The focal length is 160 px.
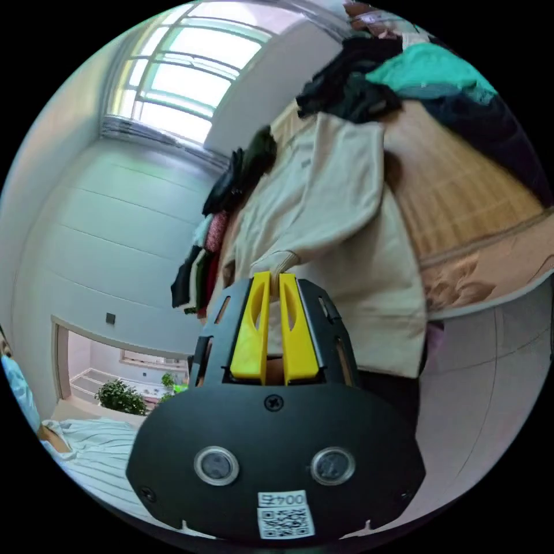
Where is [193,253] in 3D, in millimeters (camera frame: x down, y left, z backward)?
(-212, 649, -1134)

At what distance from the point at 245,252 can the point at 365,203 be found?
46.4 centimetres

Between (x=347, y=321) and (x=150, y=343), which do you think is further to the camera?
(x=150, y=343)

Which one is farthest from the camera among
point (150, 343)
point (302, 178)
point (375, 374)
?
point (150, 343)

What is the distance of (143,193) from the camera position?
5.498 ft

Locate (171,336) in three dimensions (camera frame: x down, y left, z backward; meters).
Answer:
(0.683, 1.314, -1.674)

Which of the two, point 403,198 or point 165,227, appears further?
point 165,227

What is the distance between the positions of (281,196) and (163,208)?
2231 mm

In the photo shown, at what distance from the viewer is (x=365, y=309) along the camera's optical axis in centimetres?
23.6

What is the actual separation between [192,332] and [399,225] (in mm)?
2226

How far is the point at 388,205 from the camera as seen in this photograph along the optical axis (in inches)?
9.35

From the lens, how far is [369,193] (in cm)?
26.8

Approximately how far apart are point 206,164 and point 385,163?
3165 mm

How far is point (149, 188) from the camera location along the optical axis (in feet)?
5.698

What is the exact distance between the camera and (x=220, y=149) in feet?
7.037

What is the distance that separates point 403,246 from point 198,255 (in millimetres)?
1209

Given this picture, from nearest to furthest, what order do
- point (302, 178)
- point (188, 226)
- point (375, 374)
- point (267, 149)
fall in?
1. point (375, 374)
2. point (302, 178)
3. point (267, 149)
4. point (188, 226)

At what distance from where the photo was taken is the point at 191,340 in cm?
182.4

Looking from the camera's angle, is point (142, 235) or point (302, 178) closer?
point (302, 178)

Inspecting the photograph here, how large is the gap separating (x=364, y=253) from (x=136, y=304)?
2.244m

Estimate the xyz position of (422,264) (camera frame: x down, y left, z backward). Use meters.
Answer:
(-0.026, -0.223, -0.188)

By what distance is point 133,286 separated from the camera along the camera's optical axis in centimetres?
150.1

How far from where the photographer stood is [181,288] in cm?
105.1
